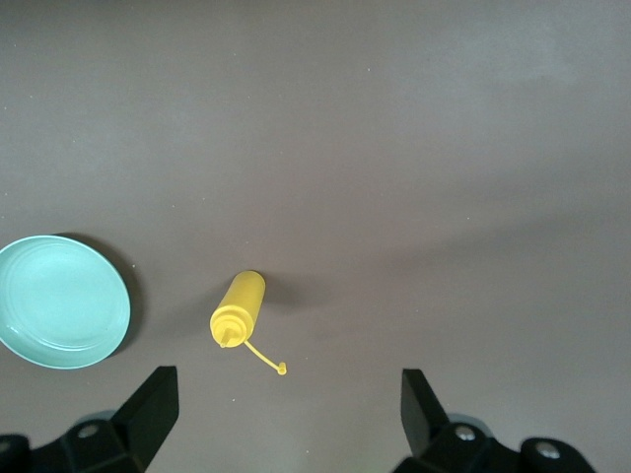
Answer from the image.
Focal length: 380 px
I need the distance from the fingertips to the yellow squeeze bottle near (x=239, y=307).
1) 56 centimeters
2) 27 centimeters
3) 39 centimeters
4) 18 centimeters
2) 27 centimeters

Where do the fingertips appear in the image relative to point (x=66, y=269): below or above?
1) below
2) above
1) below

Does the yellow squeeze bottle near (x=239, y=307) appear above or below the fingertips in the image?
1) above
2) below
1) above

